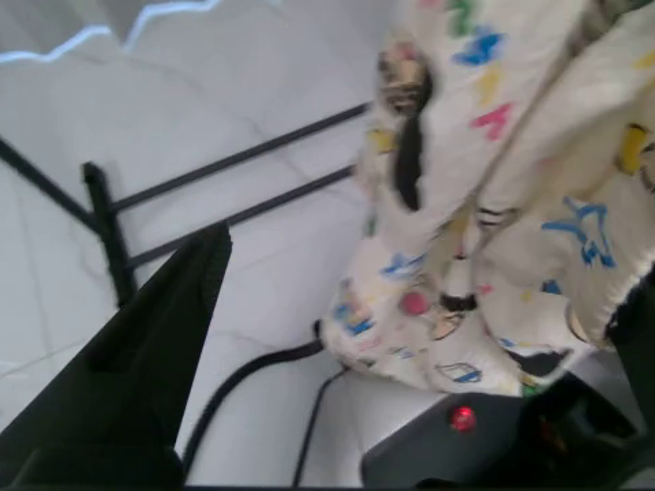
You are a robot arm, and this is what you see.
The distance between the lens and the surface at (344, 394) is 51.9 centimetres.
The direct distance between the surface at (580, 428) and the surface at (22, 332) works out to 94.6 centimetres.
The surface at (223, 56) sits 115.1 centimetres from the camera.
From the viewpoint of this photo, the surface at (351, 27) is 117.2 centimetres away.
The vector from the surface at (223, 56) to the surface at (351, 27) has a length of 34.3 centimetres.
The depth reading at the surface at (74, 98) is 111.3 centimetres.
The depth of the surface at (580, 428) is 55.9 centimetres.
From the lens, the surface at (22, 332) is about 85.3 centimetres away.
